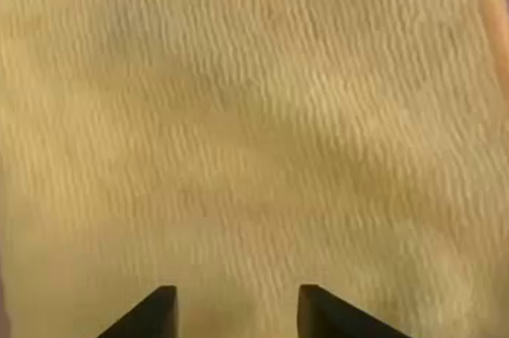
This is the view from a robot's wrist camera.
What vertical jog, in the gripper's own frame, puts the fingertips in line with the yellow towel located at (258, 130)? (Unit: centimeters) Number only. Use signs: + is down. -3.7
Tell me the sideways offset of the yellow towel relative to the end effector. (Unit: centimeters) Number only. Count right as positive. +0.6
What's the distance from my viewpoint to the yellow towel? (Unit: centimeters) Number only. 11.5
